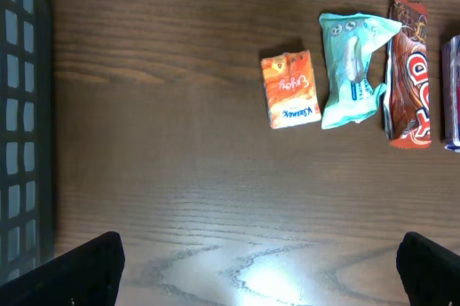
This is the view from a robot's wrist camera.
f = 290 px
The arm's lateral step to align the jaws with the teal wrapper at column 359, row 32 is 4 in to the right.
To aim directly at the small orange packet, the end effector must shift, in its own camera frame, up.
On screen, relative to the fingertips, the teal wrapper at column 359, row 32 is higher.
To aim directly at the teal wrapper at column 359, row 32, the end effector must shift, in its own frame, up.
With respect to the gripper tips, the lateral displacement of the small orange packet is 1 in to the right.
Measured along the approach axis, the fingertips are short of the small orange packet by 9 in.
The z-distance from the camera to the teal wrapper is 11 in.
